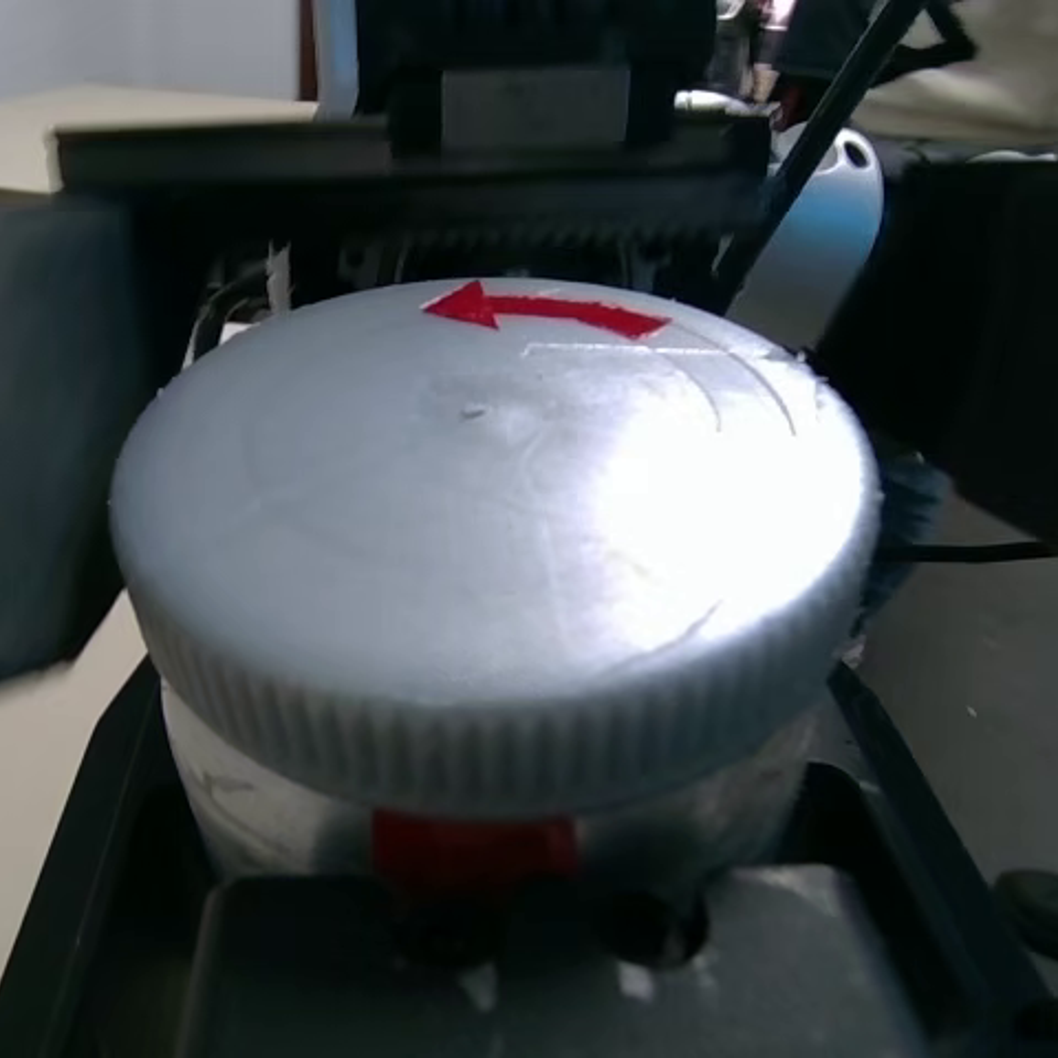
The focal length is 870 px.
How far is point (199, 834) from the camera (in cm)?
8.2
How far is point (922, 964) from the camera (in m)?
0.067
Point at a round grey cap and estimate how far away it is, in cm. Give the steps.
Position in the image: (497, 545)
Edge pixels: (117, 547), (869, 547)
Apparent span = 869 - 117 = 752 px
Actual span ≈ 5.6 cm
Depth = focal length · actual span / apparent span = 870 · 5.6 / 752 = 6.5 cm
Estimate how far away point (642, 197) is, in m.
0.111
